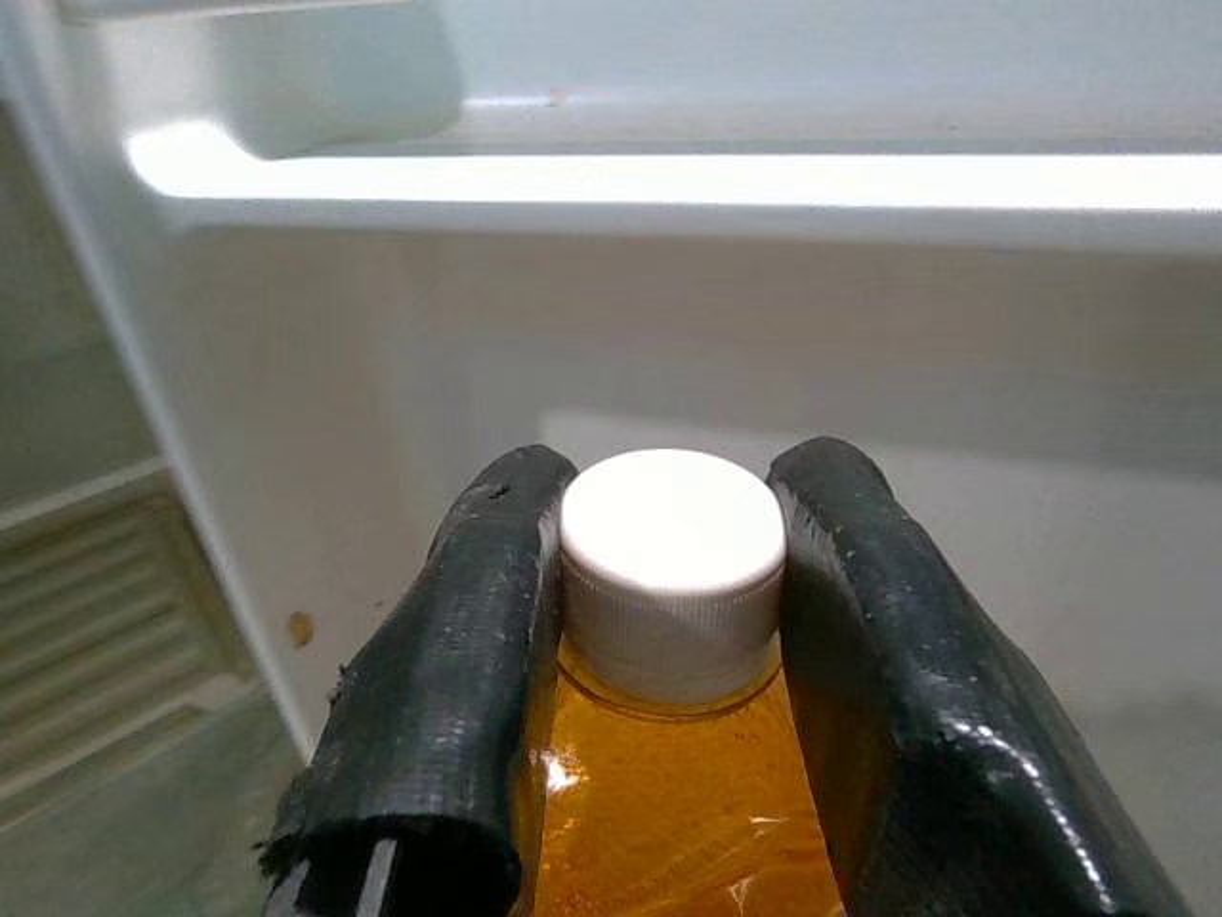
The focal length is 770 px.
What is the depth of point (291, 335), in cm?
22.6
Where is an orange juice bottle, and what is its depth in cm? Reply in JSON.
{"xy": [680, 810], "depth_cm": 9.0}
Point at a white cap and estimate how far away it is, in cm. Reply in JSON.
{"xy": [673, 533], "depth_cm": 8.2}
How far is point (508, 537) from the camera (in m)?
0.072
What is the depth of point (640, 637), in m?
0.079
